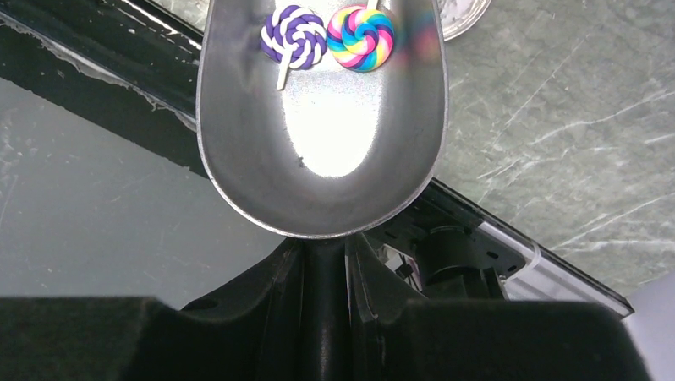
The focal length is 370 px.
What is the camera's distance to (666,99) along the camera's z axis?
11.97 inches

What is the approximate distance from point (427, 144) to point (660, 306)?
0.515 meters

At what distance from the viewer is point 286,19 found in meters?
0.143

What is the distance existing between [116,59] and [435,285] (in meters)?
0.328

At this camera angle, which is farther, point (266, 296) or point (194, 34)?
point (194, 34)

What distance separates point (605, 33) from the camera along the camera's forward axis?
0.275 metres

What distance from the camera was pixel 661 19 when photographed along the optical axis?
10.56 inches

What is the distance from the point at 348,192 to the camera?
14.4cm

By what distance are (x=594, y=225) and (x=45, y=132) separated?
554 mm

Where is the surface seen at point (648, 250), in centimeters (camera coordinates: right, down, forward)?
(35.2, 6.8, 40.8)

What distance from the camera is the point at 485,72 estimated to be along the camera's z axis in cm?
29.5

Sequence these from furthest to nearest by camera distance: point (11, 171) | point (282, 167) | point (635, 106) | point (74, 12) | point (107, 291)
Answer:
point (107, 291) → point (11, 171) → point (635, 106) → point (74, 12) → point (282, 167)

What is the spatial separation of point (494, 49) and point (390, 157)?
7.95 inches

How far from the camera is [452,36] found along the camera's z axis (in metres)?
0.277

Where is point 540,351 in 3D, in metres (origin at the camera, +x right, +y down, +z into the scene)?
(0.017, 0.014, 0.031)

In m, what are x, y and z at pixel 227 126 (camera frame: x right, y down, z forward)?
(-0.039, -0.023, 0.132)

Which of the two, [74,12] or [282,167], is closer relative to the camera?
[282,167]

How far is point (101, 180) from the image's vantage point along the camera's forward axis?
0.366 meters

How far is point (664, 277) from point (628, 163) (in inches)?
8.18

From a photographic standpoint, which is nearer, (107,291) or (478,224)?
(478,224)

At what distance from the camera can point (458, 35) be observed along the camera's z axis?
275mm

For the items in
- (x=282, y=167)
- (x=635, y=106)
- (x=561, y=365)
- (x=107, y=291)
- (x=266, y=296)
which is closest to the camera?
(x=561, y=365)

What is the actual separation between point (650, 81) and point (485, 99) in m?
0.134
